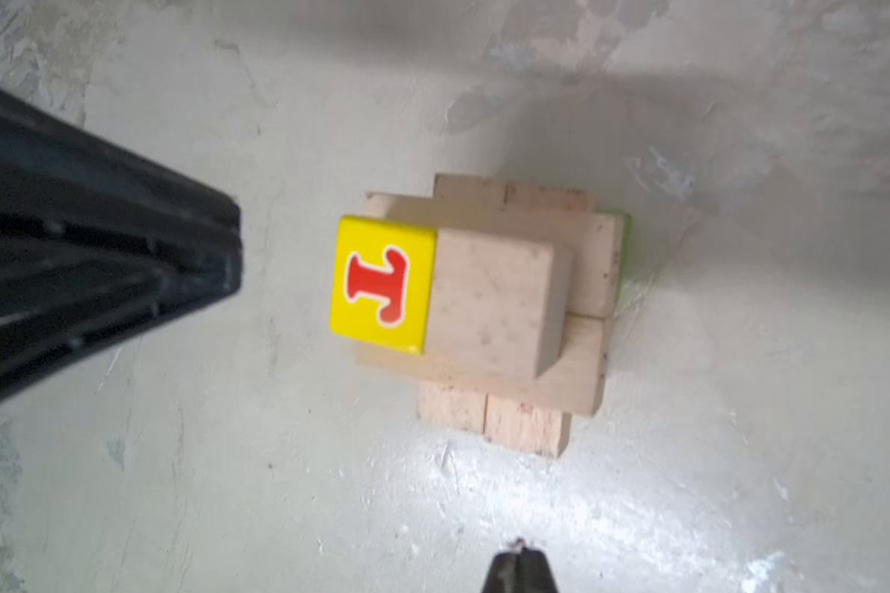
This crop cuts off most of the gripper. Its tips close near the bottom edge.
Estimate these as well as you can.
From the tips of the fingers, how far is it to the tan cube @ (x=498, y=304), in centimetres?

5 cm in a straight line.

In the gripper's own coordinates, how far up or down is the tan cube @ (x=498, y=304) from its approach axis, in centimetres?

The gripper should go 3 cm up.

